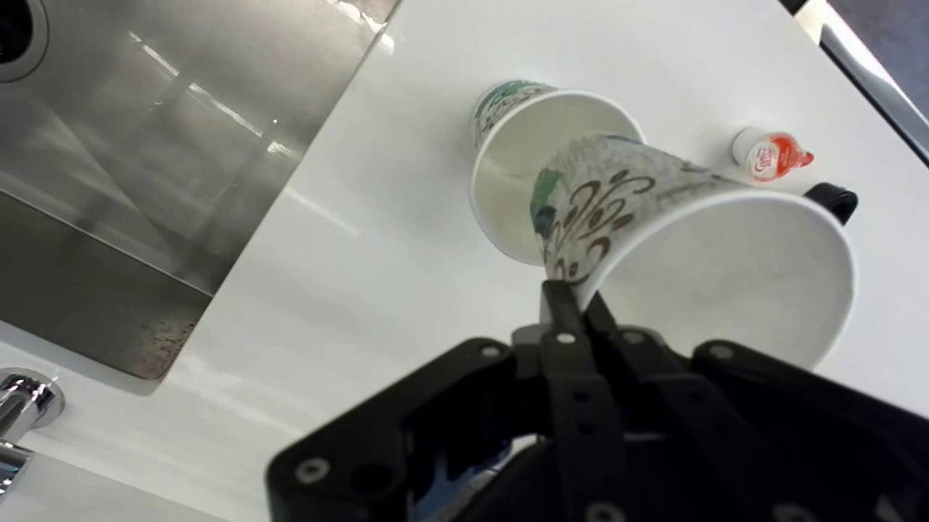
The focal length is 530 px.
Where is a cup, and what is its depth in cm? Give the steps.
Pixel: (714, 258)
Endpoints: (530, 203), (850, 310)
Apparent span = sqrt((850 - 530)^2 + (310 - 203)^2) = 337 px
Physical span ≈ 11.4 cm
Distance from the camera = focal length * physical span / apparent span = 530 * 11.4 / 337 = 17.9 cm
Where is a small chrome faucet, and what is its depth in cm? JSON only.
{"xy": [30, 394], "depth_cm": 39.3}
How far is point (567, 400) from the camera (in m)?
0.097
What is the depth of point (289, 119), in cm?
51.1
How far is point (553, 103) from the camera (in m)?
0.232
